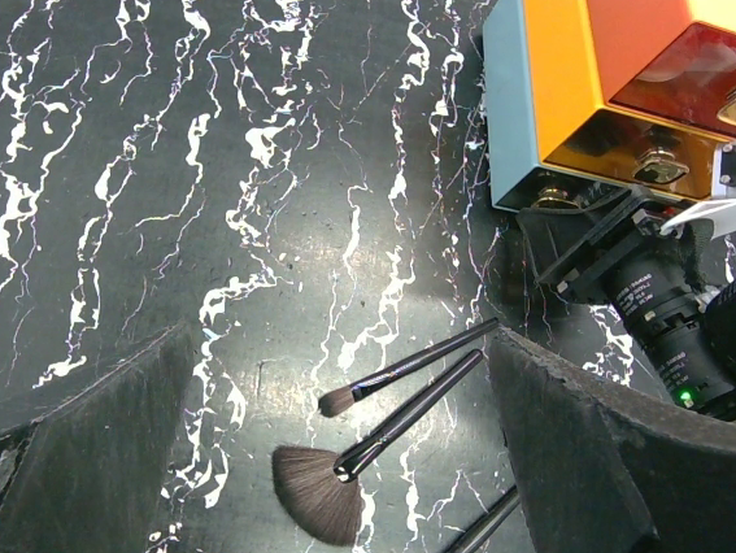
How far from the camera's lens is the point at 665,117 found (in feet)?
1.162

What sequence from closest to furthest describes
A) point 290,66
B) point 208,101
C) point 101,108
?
point 101,108 → point 208,101 → point 290,66

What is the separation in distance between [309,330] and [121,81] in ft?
0.853

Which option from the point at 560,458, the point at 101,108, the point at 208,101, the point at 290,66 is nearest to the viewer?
the point at 560,458

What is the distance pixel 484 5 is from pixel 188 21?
1.094 ft

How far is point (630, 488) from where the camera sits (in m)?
0.076

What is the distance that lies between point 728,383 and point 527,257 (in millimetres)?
203

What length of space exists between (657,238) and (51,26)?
490mm

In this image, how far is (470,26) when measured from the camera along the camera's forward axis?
56.2 centimetres

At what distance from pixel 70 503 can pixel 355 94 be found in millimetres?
449

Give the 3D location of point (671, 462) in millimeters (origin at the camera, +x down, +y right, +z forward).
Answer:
(24, 39, 67)

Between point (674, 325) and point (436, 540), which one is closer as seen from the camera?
point (674, 325)

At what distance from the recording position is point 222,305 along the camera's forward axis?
36.9 cm

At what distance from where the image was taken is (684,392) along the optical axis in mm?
303

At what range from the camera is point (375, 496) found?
0.354 meters

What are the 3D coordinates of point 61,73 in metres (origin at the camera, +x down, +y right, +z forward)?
(-0.164, -0.248, 0.396)

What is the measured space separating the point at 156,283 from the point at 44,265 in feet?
0.248

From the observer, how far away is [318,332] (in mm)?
385

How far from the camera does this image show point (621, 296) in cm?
34.1

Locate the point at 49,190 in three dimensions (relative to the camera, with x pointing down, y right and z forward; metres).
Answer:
(-0.063, -0.234, 0.360)

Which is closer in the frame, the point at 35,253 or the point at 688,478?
the point at 688,478

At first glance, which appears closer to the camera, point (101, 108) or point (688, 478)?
point (688, 478)

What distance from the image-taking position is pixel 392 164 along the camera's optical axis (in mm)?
462
